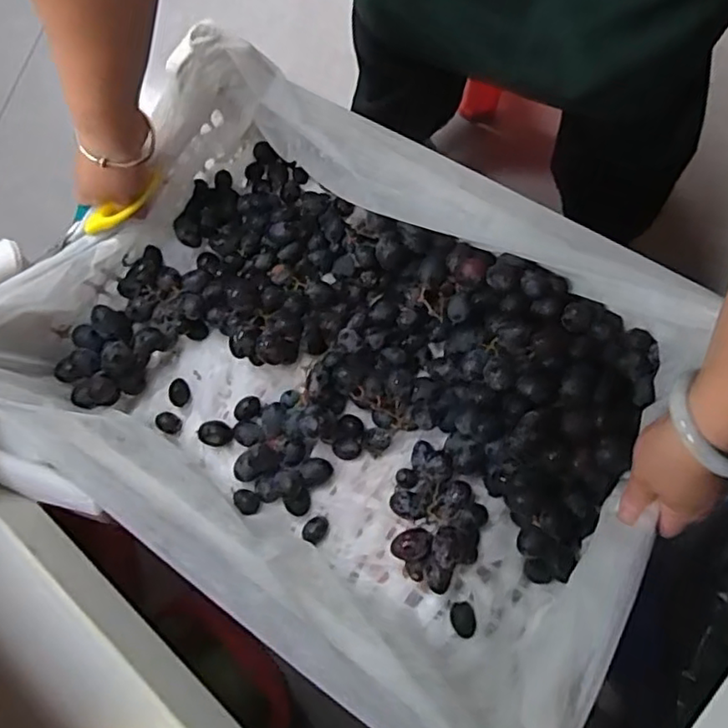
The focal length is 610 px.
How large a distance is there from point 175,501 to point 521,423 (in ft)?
0.903

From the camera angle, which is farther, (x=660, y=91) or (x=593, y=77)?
(x=660, y=91)

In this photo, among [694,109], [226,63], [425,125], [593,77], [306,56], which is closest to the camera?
[226,63]

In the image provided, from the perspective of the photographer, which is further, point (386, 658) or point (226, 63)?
point (226, 63)

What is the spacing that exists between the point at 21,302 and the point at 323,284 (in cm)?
25.8

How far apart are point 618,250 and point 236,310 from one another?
0.338 metres

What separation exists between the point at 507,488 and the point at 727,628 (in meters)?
0.184

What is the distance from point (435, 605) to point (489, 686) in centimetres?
7.3

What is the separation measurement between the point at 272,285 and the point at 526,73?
340 millimetres

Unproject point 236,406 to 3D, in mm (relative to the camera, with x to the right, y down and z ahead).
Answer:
(-123, 39, 603)

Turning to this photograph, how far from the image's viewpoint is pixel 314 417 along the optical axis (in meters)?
0.530

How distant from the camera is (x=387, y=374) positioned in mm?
546

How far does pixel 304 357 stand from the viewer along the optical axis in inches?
23.21

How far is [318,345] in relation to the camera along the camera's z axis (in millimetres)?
581

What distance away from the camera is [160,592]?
3.077 feet

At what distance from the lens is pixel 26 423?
20.13 inches

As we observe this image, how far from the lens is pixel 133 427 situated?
0.534 meters

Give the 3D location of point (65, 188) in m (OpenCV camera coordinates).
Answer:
(-0.606, -0.360, 1.230)

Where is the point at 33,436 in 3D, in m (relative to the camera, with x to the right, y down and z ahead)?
(-0.269, 0.057, 0.516)

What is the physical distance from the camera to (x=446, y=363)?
54.9 centimetres

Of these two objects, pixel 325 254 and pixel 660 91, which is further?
pixel 660 91

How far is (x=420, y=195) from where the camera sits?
1.617 ft

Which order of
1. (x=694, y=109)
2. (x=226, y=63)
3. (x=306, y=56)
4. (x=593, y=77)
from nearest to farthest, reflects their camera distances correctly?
1. (x=226, y=63)
2. (x=593, y=77)
3. (x=694, y=109)
4. (x=306, y=56)
